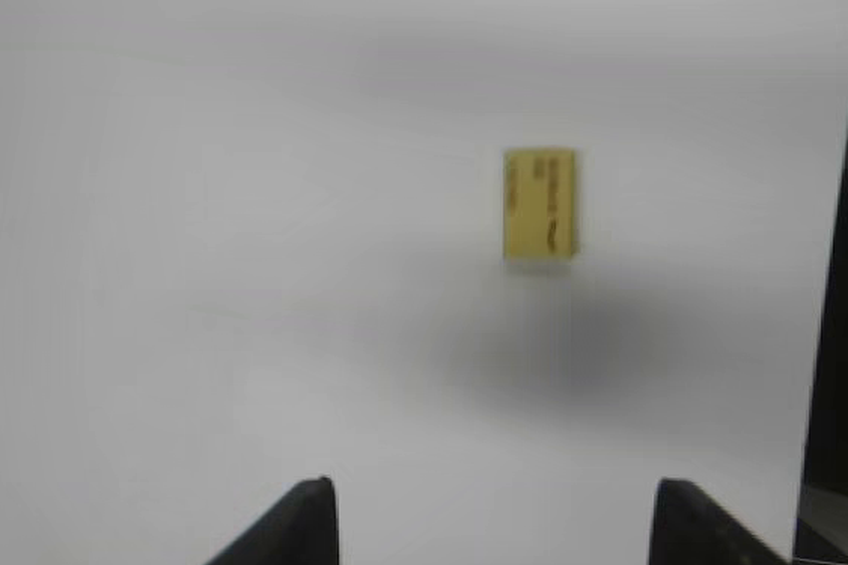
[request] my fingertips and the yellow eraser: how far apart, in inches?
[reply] 5.1
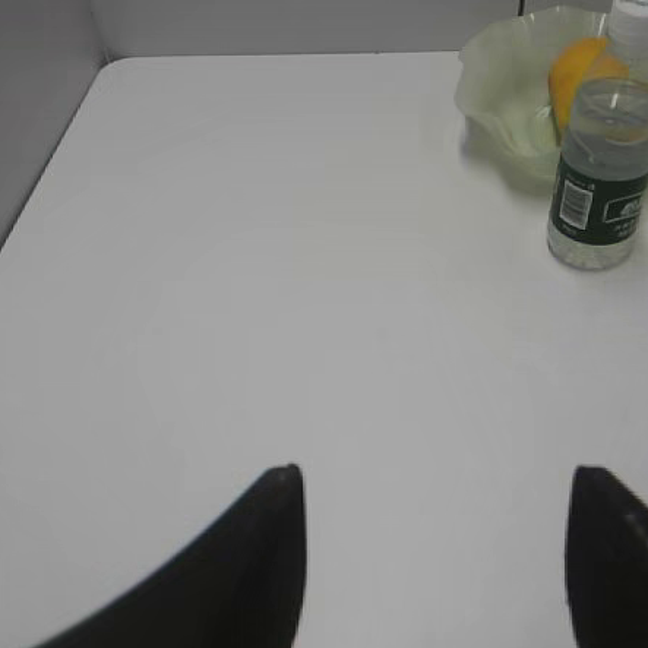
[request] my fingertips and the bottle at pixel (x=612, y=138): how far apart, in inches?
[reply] 13.6
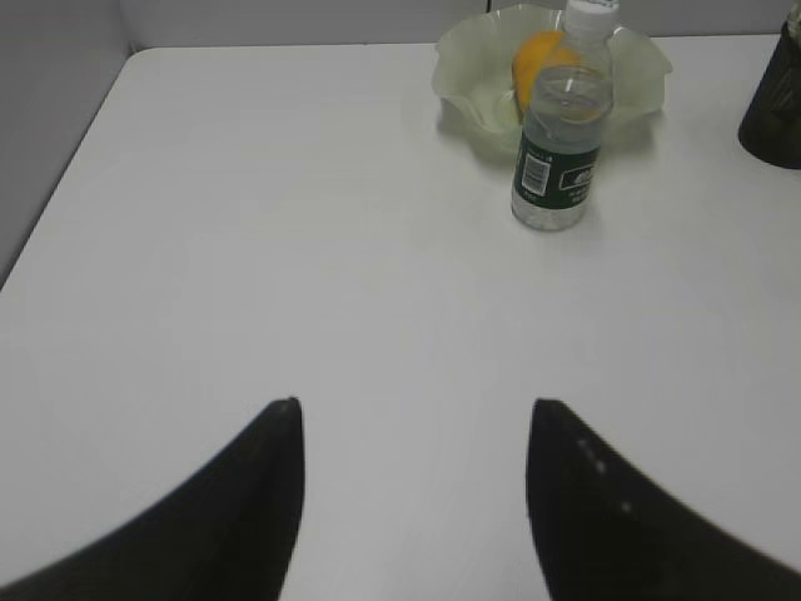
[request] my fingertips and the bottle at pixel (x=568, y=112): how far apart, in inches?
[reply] 13.5
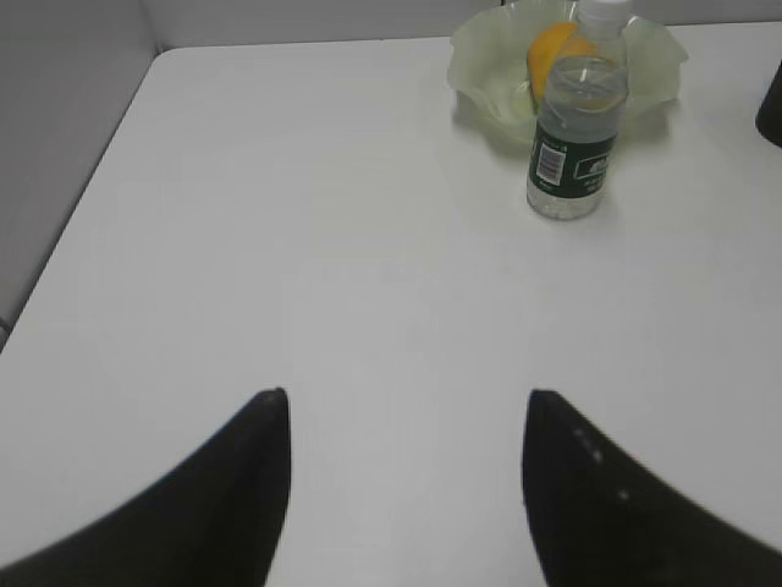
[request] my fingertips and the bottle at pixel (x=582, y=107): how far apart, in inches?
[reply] 13.6
